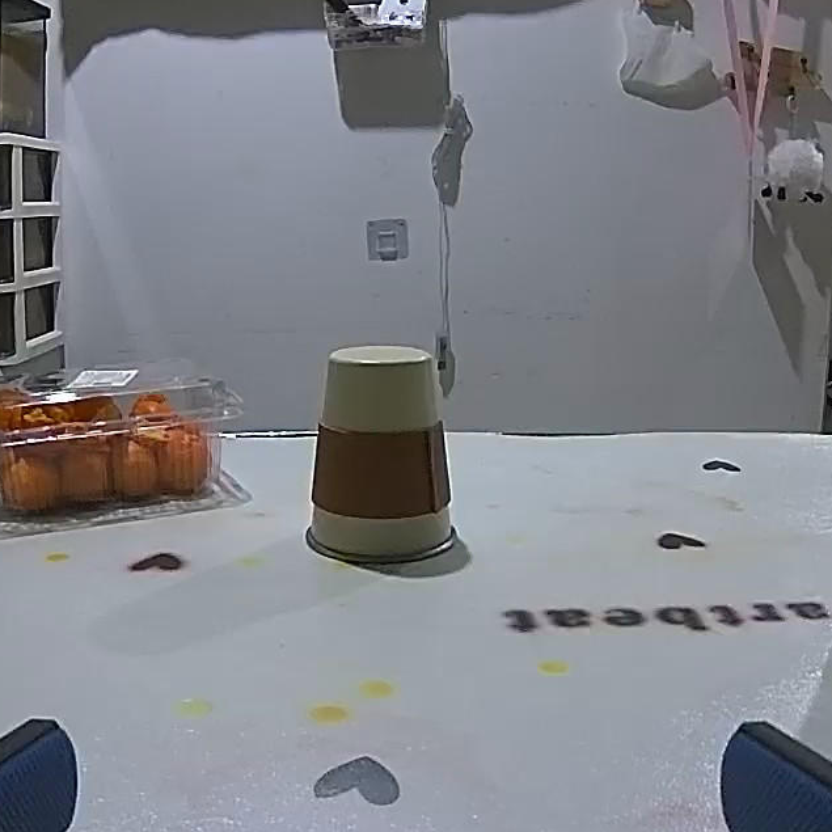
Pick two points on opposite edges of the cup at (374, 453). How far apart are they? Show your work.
True size ≈ 6.9 cm
Opposite edges: (316, 453), (444, 453)
Size in pixels = 444 - 316 = 128 px
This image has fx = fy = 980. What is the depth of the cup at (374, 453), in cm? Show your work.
Distance from the camera = focal length × true size / size in pixels = 980 × 6.9 / 128 = 52.8 cm
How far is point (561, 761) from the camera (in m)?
0.339
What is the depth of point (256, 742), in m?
0.353
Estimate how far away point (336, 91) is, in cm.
127.2
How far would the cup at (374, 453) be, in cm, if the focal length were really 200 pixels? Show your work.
Distance from the camera = focal length × true size / size in pixels = 200 × 6.9 / 128 = 10.8 cm
